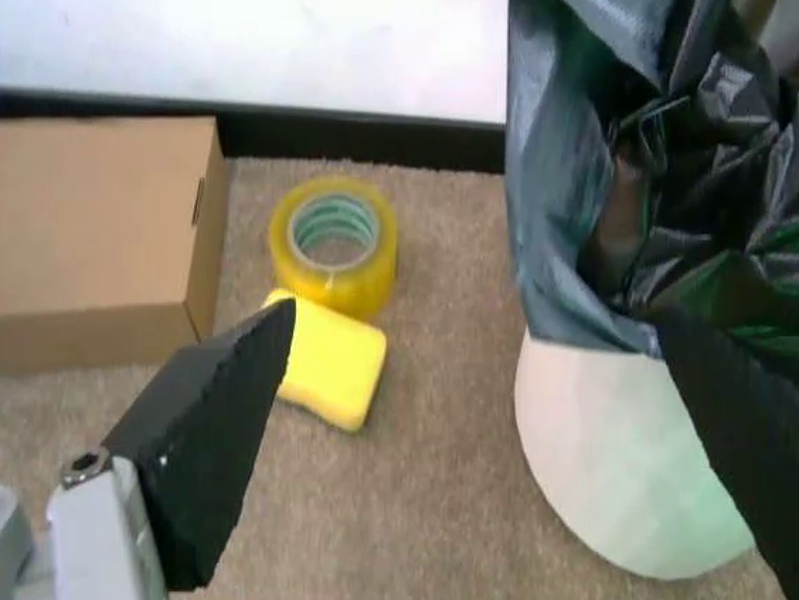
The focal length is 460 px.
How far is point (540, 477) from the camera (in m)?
0.37
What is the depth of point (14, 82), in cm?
48.0
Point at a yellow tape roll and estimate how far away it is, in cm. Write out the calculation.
Pixel: (330, 206)
Edges: (271, 220), (395, 261)
Span in the image = sqrt((395 - 271)**2 + (261 - 220)**2) = 131 px
Actual span ~ 12.4 cm
Distance from the camera = focal length * actual span / span in the image = 460 * 12.4 / 131 = 43.5 cm
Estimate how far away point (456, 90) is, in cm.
51.8
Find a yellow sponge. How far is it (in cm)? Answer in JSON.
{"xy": [336, 356], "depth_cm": 39.5}
